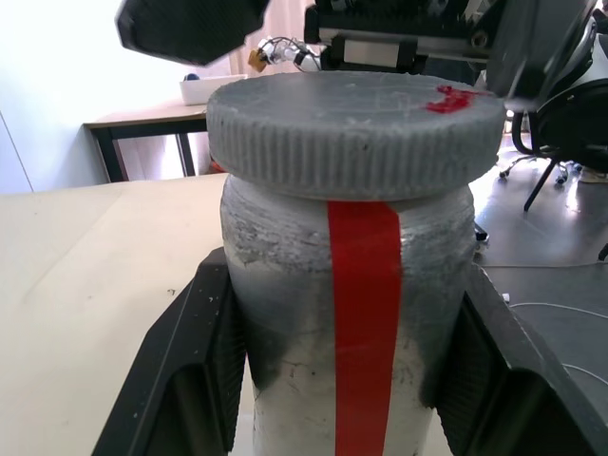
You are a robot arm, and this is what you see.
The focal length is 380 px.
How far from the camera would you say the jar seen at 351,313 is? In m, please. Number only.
0.059
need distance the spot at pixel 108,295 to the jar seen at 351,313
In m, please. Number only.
0.336
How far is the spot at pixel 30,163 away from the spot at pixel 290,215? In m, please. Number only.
1.038
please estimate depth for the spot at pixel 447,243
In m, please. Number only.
0.059
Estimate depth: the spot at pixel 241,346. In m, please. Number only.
0.077
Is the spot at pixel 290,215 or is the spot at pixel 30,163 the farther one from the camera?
spot at pixel 30,163
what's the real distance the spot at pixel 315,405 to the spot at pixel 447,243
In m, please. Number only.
0.038
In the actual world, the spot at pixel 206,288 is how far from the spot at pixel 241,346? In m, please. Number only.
0.016
